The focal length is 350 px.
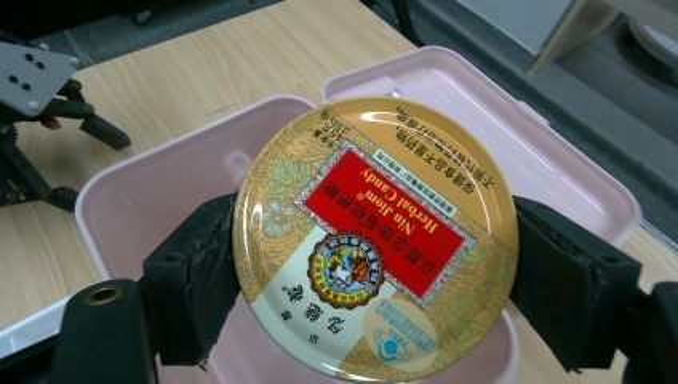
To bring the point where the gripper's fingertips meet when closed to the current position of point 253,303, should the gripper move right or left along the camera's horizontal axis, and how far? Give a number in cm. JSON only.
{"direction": "left", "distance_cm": 2.7}

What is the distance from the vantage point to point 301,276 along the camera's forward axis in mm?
77

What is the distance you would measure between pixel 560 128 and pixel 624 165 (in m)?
0.23

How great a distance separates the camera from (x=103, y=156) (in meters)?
0.36

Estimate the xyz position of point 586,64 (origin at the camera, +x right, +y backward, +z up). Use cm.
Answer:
(103.3, -143.8, 52.9)

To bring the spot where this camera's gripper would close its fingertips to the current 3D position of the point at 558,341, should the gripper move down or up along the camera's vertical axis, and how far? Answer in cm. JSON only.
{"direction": "down", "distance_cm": 2.5}

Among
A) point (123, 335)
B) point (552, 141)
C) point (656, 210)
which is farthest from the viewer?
point (656, 210)

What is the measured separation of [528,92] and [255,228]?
152.0cm

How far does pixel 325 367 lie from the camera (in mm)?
74

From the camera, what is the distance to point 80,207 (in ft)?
0.62

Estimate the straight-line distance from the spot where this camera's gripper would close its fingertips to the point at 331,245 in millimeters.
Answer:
36

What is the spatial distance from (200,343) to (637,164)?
5.035ft

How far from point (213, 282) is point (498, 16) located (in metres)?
1.62

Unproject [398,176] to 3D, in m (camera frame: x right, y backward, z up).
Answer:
(0.014, -0.080, 0.003)

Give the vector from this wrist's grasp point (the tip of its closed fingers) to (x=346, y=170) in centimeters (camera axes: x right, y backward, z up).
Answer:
(-0.7, 3.2, 1.1)

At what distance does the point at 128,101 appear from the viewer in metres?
0.40

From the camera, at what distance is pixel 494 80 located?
1.36 m

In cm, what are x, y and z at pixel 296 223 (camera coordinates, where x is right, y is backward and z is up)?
(-0.9, -7.8, -0.7)

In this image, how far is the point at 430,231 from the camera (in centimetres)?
7.9

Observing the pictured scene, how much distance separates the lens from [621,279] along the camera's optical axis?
62 millimetres

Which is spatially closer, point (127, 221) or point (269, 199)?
point (269, 199)

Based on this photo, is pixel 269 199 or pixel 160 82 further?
pixel 160 82

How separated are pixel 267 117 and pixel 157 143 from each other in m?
0.18

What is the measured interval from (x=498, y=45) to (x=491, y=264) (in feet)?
5.24

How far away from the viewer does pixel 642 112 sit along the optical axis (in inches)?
51.48

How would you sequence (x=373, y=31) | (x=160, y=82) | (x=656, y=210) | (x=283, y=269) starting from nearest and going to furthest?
(x=283, y=269) < (x=160, y=82) < (x=373, y=31) < (x=656, y=210)

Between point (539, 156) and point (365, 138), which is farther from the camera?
point (539, 156)
